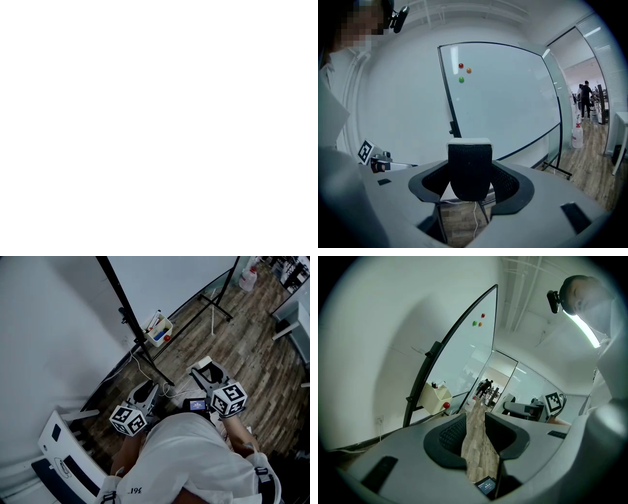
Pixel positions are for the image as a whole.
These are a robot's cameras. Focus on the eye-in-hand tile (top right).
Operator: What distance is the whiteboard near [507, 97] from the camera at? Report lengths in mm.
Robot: 437 mm
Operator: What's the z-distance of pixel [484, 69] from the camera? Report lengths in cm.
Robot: 40.7 cm
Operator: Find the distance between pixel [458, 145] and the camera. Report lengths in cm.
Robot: 9.1 cm
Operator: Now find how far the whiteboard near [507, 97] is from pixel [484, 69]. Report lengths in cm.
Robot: 23.6 cm
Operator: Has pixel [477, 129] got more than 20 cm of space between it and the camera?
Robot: yes
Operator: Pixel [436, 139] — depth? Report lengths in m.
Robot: 0.394 m
